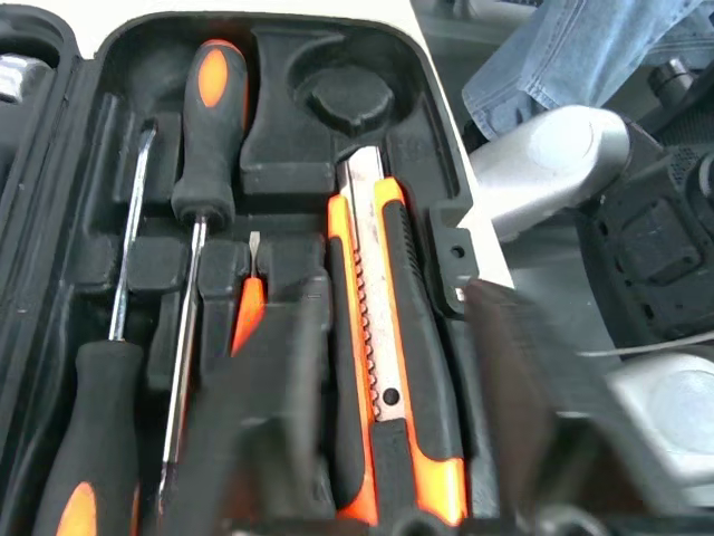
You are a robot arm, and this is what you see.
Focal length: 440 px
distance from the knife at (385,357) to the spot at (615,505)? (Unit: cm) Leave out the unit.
7.8
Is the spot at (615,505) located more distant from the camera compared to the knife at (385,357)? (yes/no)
no
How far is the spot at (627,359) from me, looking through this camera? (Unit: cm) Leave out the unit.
34.2
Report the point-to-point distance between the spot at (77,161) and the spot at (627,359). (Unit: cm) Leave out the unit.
37.9
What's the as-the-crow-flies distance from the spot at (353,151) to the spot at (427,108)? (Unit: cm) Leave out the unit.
3.8
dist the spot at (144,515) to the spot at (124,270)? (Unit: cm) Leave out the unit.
7.3
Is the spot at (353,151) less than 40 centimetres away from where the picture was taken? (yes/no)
yes
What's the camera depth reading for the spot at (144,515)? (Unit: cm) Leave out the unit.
11.7
